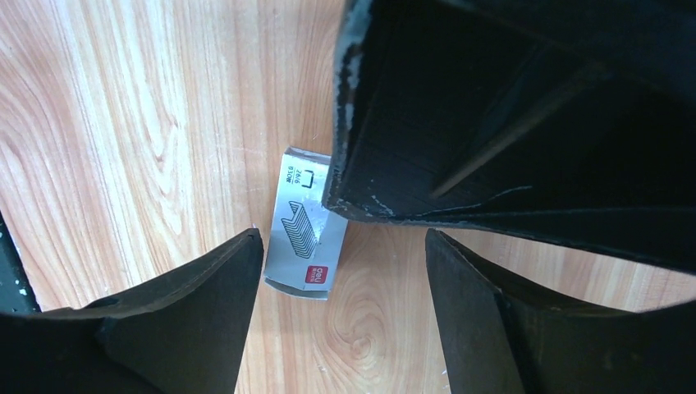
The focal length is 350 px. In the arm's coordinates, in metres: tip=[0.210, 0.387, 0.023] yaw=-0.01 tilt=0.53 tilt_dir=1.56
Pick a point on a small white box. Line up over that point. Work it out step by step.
Small white box: at (308, 229)
Spot straight below the gripper: (330, 237)
Error right in the image ~ -0.008 m
Error up in the image ~ 0.009 m
Image right, in the arm's axes = (cos(yaw), sin(yaw)) = (cos(-0.01), sin(-0.01)) = (1.000, -0.010)
Image up, in the arm's axes = (-sin(yaw), cos(yaw)) = (0.010, 1.000)
Move = error right * image right + error up * image up = -0.008 * (1.000, -0.010) + 0.009 * (0.010, 1.000) = (-0.008, 0.009) m
Target = tip + move = (0.210, 0.387) + (-0.008, 0.009) = (0.202, 0.396) m
Distance to move = sqrt((-0.008)**2 + 0.009**2) = 0.012 m
Lined up before the move (within 0.02 m)? 0.012 < 0.02, so yes
